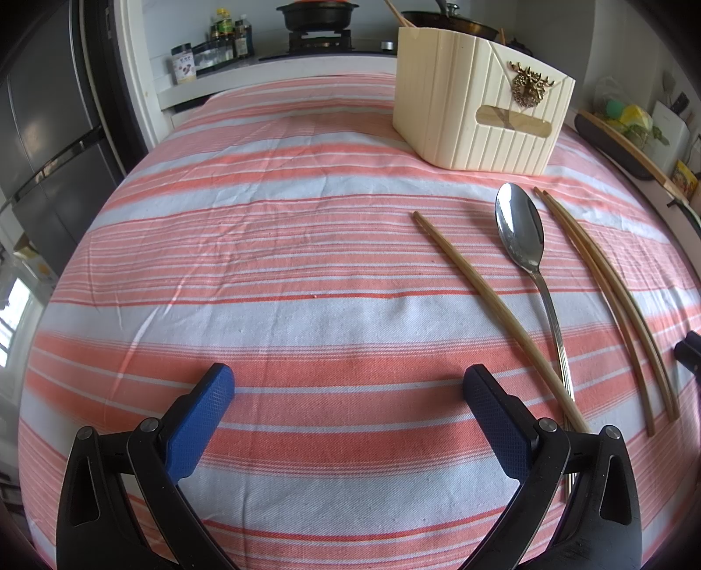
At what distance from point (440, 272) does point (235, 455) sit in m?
0.132

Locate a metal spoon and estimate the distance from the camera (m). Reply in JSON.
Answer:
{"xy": [522, 233], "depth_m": 0.145}

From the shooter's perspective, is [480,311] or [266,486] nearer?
[266,486]

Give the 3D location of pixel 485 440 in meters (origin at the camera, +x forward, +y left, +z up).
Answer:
(0.090, -0.057, -0.062)

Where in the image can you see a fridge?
[48,145]

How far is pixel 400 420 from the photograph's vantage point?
0.097 metres

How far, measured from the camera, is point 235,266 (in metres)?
0.142

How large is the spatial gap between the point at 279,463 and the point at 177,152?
32.7 cm

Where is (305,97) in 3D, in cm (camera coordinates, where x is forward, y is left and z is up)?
(34.2, 6.8, 30.2)

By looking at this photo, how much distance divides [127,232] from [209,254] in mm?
103

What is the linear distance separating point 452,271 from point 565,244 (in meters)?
0.115

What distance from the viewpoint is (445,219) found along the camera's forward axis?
0.545 feet

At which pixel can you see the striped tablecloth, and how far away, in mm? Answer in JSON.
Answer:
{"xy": [285, 263], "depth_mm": 143}

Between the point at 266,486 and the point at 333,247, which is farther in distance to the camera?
the point at 333,247

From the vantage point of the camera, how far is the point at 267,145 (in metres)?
0.227

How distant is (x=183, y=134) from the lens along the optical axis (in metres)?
0.282

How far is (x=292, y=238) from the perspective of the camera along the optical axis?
0.507 feet

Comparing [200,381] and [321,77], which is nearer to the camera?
[200,381]

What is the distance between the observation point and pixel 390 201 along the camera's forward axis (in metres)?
0.175

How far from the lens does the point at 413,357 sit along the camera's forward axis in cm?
11.3

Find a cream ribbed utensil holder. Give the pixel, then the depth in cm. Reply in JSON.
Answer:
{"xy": [482, 114], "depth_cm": 16.3}
